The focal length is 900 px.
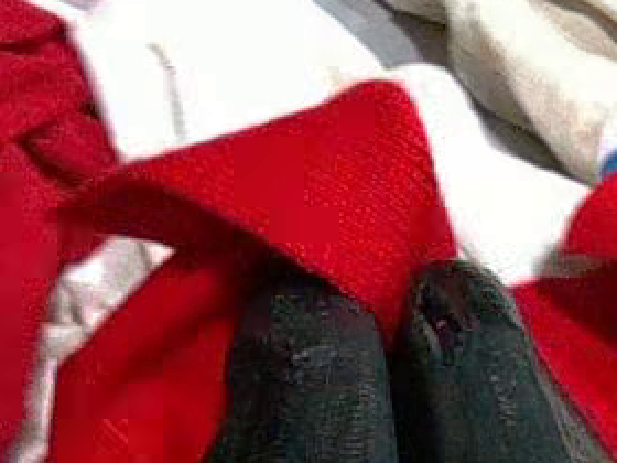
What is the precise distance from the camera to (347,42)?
1.232ft

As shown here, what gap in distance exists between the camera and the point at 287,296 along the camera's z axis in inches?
3.15

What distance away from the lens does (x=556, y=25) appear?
42.8cm

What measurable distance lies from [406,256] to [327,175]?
0.011m

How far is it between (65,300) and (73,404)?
0.092 meters

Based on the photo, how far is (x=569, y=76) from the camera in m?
0.364

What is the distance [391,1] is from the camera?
1.691ft

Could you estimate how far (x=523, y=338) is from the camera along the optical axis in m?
0.077

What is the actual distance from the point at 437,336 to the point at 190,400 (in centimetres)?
5.2

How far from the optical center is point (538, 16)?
0.423 metres

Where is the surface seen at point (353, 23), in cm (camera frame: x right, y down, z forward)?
(2.7, -12.0, 50.3)

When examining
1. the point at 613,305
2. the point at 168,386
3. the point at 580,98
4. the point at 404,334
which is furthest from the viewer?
the point at 580,98

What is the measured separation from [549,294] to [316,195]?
0.160 m

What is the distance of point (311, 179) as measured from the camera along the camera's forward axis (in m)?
0.088

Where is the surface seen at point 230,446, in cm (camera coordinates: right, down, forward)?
(-0.5, 1.5, 6.4)

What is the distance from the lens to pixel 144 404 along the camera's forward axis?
0.126 m

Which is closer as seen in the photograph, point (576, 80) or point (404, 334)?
point (404, 334)

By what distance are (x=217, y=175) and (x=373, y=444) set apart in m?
0.036

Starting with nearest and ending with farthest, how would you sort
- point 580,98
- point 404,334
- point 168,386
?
1. point 404,334
2. point 168,386
3. point 580,98

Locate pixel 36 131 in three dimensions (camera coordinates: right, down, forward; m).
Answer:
(-0.079, -0.030, 0.261)

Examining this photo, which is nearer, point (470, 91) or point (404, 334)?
point (404, 334)

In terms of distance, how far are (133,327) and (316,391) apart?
0.057 m

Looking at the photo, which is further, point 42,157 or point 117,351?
point 42,157
